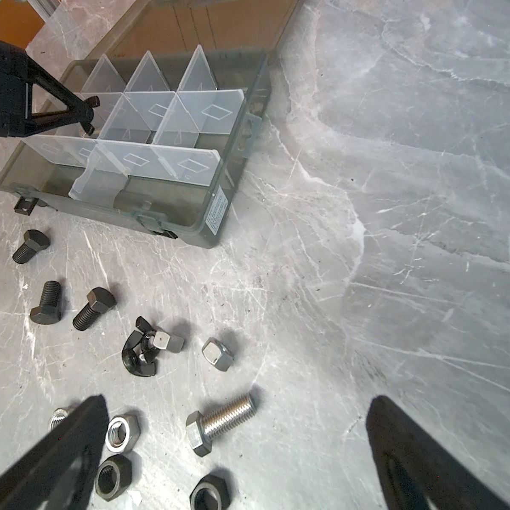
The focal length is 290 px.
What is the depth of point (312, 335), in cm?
22.0
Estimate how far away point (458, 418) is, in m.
0.18
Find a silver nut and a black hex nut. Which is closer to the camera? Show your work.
Silver nut: pixel (215, 351), depth ~ 21.5 cm
Black hex nut: pixel (212, 489), depth ~ 19.1 cm
Comparison: 19.1 < 21.5
Closer to the camera: black hex nut
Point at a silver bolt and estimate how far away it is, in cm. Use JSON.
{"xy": [204, 427], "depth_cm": 20.3}
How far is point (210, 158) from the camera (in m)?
0.25
